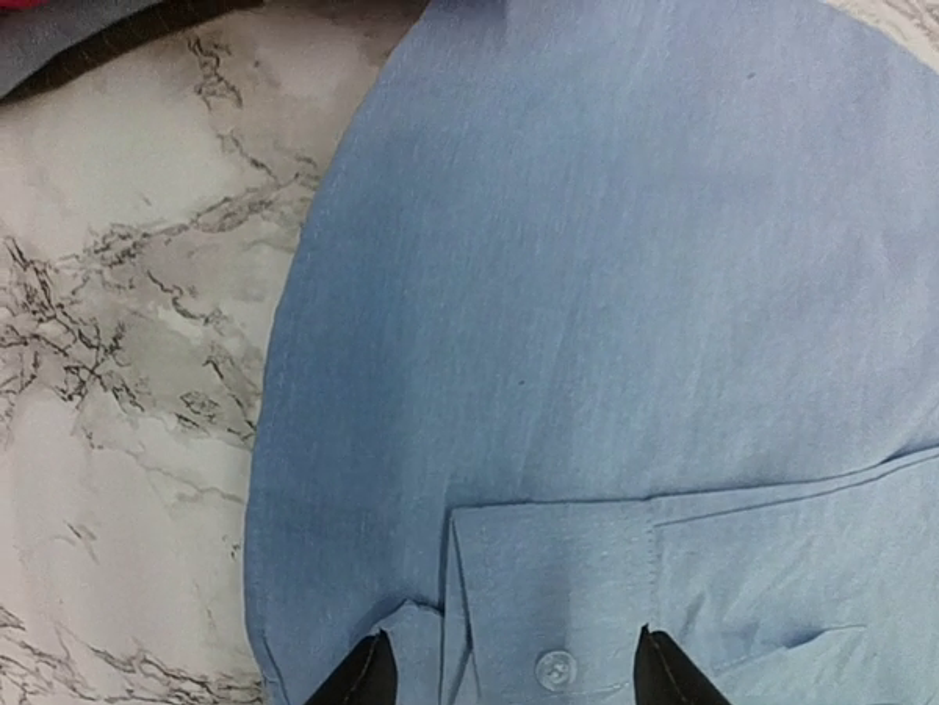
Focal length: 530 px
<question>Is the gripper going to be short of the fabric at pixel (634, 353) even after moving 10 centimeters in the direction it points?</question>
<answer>No</answer>
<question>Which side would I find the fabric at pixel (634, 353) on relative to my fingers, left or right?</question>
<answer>Right</answer>
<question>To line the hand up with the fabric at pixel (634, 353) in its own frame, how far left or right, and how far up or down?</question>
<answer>3.6 centimeters right, 3.2 centimeters up</answer>
